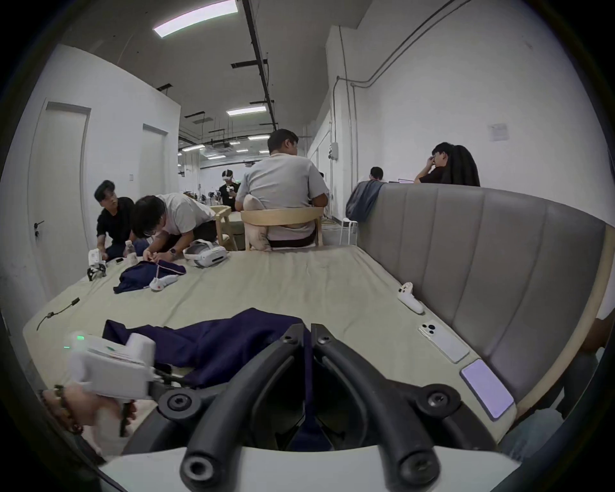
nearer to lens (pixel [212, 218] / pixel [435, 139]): pixel [212, 218]
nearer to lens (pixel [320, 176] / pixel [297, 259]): pixel [297, 259]
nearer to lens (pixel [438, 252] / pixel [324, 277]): pixel [438, 252]
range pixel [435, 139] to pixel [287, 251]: 85.8 inches
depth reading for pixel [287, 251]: 41.0 inches
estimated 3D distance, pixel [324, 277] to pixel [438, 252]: 17.2 inches
